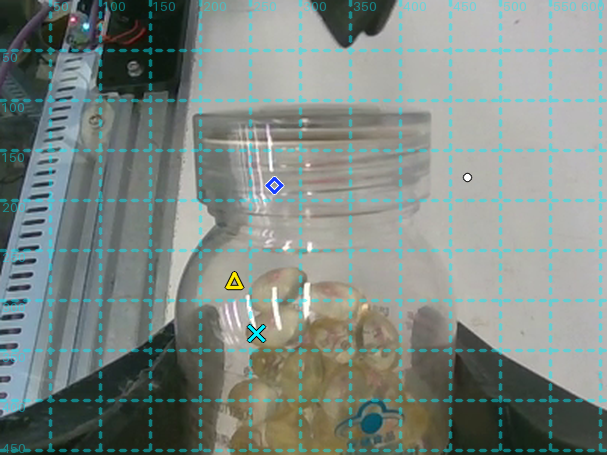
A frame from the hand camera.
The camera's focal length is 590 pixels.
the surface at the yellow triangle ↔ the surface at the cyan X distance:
0.9 centimeters
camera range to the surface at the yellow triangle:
9.0 centimeters
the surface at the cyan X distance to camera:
8.7 centimeters
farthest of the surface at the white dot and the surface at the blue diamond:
the surface at the white dot
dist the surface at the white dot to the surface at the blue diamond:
35.3 centimeters
